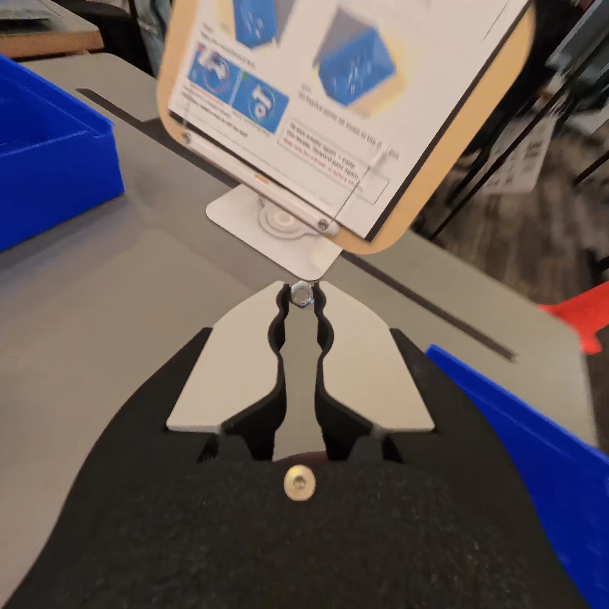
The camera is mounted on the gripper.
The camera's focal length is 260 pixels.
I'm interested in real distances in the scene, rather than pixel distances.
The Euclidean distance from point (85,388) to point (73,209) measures 251 mm.
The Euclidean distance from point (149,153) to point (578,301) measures 2010 mm.
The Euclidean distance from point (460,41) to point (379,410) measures 311 mm.
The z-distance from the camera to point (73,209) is 350 mm.
